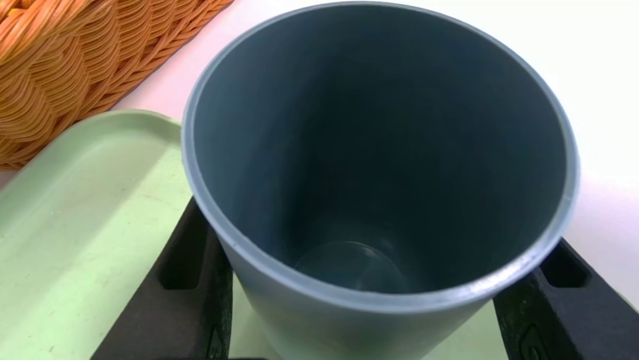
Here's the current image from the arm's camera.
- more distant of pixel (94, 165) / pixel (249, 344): Pixel (94, 165)
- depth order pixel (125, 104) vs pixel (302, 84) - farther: Pixel (125, 104)
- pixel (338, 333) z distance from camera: 7.3 cm
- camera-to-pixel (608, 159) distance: 21.6 cm
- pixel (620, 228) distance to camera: 19.1 cm
